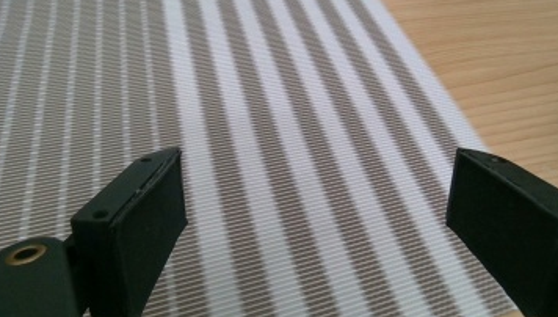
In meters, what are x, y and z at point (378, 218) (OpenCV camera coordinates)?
(0.043, 0.026, 0.147)

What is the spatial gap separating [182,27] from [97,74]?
5.7 centimetres

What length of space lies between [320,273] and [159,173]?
7.8 centimetres

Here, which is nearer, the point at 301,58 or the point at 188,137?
the point at 188,137

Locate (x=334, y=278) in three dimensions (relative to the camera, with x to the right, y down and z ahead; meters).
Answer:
(0.022, 0.046, 0.132)

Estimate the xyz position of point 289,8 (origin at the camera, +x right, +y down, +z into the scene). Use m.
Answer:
(0.007, -0.100, 0.225)

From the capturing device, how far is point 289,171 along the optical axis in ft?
0.51

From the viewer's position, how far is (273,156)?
0.527 ft

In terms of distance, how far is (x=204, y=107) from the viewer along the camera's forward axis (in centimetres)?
17.2

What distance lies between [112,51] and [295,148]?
117 millimetres

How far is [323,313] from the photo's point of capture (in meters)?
0.12

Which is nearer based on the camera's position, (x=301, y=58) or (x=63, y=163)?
(x=63, y=163)

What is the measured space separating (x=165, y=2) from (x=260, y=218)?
15.9 centimetres

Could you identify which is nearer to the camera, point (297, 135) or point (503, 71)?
point (297, 135)

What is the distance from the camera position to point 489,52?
0.22 metres

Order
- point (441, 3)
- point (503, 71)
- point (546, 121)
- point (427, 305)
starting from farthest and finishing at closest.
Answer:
point (441, 3) > point (503, 71) > point (546, 121) > point (427, 305)

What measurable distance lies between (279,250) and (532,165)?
5.50 inches

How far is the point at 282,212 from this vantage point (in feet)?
0.48

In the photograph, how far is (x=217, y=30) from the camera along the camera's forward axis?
0.675ft

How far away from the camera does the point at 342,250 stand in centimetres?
13.9

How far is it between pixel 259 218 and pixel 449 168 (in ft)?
0.32

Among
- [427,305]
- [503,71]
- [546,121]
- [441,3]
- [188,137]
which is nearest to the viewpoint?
[427,305]

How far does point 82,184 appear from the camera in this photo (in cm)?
14.5
